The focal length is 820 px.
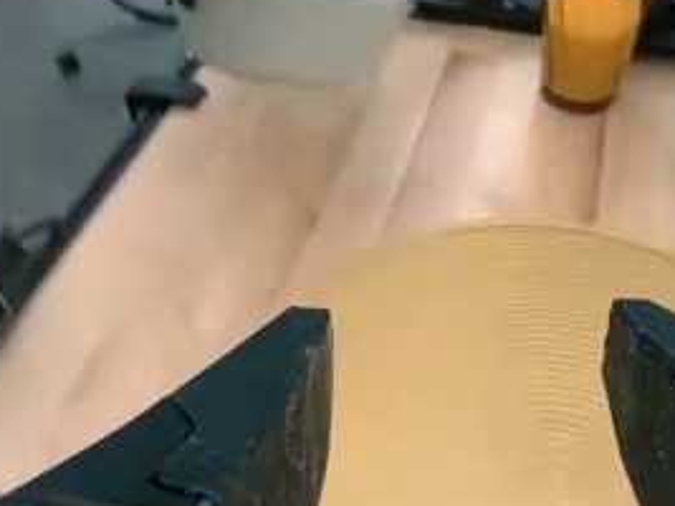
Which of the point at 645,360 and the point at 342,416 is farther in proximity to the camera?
the point at 342,416

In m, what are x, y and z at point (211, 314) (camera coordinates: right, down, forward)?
(-0.075, 0.037, 0.513)

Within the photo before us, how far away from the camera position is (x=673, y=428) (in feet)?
0.285

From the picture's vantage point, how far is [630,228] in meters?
0.546

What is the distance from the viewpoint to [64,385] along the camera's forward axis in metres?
0.481

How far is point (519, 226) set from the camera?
0.549 metres

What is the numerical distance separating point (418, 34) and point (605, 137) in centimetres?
20.3

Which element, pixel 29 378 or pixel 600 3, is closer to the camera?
pixel 29 378

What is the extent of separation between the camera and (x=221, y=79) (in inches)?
26.81

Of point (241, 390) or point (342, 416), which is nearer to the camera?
point (241, 390)

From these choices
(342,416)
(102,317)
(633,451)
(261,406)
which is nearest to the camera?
(261,406)

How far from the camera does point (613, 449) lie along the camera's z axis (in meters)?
0.437

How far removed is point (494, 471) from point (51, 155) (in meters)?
1.688

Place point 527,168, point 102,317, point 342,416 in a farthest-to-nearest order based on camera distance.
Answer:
point 527,168 > point 102,317 > point 342,416

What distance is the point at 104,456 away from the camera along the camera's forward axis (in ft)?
0.221

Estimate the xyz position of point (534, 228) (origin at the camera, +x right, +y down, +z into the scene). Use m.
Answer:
(0.134, -0.017, 0.547)

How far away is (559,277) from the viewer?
0.518m

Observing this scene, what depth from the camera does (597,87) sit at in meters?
0.617

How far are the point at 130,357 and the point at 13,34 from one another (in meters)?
2.051

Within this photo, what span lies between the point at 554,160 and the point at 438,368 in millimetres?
208

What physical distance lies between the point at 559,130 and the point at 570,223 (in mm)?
103

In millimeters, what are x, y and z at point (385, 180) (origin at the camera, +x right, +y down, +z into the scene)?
(36, -53, 589)

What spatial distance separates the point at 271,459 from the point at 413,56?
654 mm
